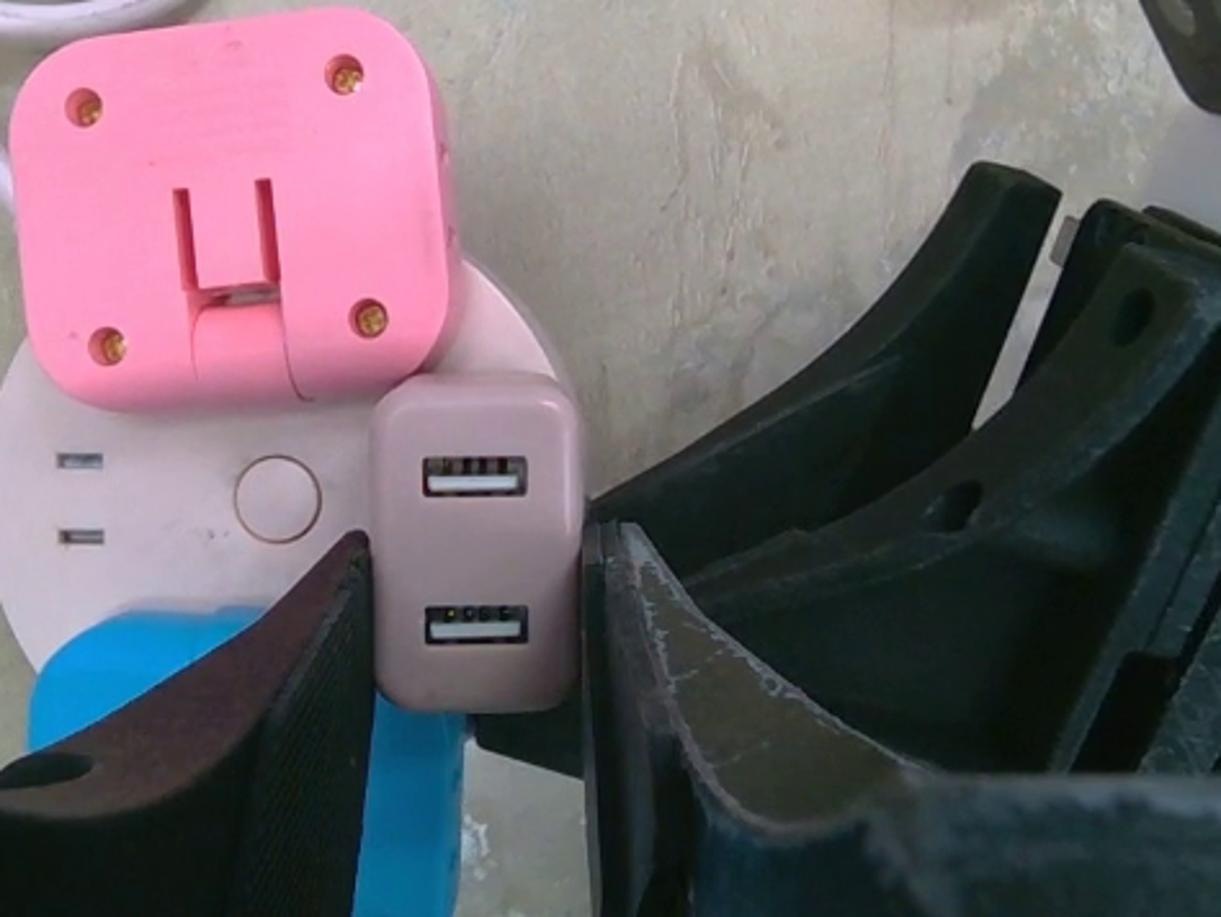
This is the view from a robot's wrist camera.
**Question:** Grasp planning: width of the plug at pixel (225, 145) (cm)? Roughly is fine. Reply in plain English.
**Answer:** Maybe 6 cm.

